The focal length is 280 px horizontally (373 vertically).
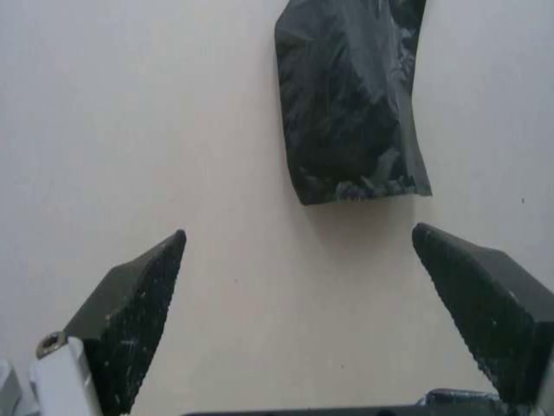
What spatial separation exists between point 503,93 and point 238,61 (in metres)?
0.497

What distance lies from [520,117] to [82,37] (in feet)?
2.504

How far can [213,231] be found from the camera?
488 mm

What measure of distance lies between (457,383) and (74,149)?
79.4 cm

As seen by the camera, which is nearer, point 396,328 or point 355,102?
point 355,102

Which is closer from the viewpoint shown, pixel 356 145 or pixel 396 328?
pixel 356 145

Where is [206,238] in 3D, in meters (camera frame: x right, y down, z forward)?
(-0.122, 0.035, 0.489)

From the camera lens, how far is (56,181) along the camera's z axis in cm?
42.3

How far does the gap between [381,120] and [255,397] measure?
459 mm

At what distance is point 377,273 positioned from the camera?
55.9 centimetres

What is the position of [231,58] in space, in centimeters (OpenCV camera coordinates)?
(-6.9, -17.5, 42.8)

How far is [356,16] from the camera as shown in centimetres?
43.6

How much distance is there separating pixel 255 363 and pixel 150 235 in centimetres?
27.7

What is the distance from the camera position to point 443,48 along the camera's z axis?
50.3 cm

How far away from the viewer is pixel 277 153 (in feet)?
1.559

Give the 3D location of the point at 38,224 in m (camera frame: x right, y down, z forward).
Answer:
(-0.369, 0.015, 0.432)

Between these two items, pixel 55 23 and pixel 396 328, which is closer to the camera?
pixel 55 23

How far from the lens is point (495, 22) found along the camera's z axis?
0.500m

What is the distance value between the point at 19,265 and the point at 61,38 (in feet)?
0.894

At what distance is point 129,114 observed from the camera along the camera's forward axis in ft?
1.376

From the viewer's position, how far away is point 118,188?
0.437m
